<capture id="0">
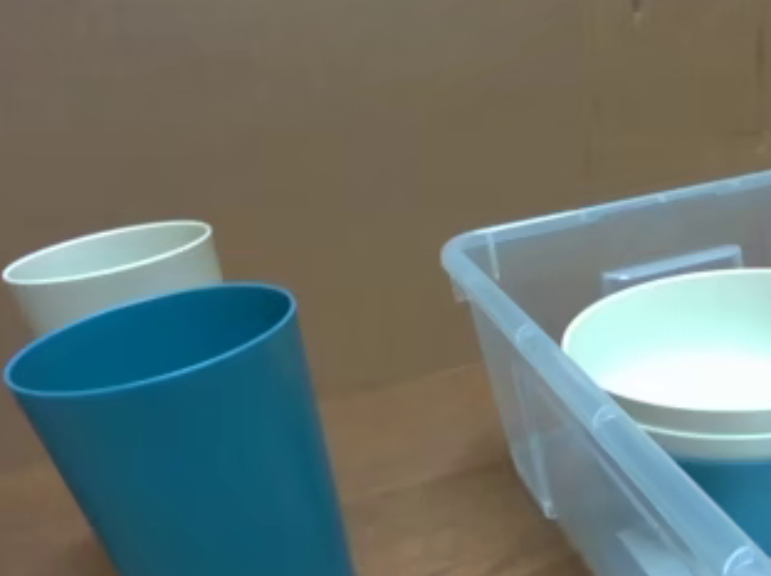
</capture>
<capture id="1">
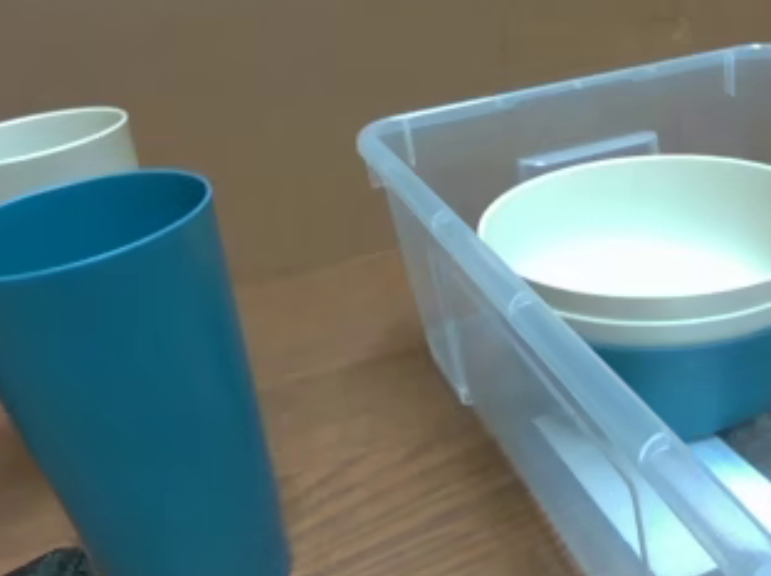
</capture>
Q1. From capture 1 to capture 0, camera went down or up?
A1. up

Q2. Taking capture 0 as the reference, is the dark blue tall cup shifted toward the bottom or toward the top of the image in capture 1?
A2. toward the top

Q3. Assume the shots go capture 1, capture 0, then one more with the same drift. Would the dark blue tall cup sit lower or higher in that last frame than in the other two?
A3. lower

